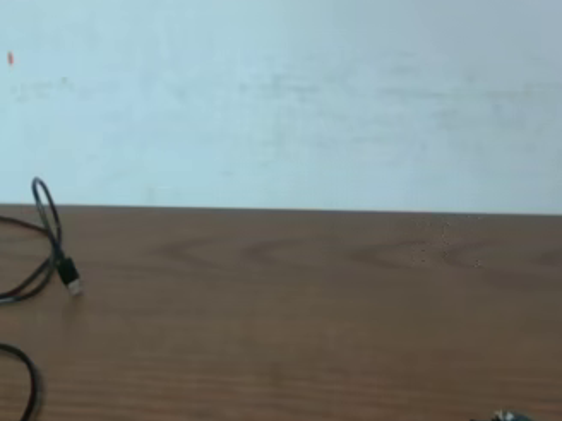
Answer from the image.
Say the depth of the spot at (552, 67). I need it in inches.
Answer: 25.0
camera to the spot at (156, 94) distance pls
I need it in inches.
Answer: 23.3
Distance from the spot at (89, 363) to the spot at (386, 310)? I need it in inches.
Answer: 10.2
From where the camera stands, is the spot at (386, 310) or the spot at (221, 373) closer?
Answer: spot at (221, 373)
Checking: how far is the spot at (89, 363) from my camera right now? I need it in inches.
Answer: 15.8
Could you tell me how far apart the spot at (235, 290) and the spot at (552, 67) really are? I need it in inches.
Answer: 16.4
